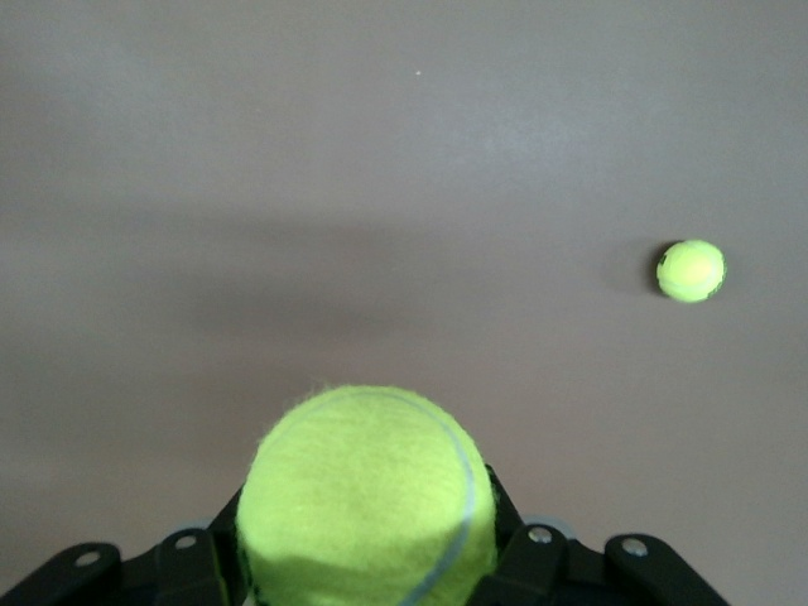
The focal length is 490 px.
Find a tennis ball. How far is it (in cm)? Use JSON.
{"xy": [369, 510], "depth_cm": 11.0}
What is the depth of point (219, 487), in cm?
67.1
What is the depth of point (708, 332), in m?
0.590
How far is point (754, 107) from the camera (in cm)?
52.2
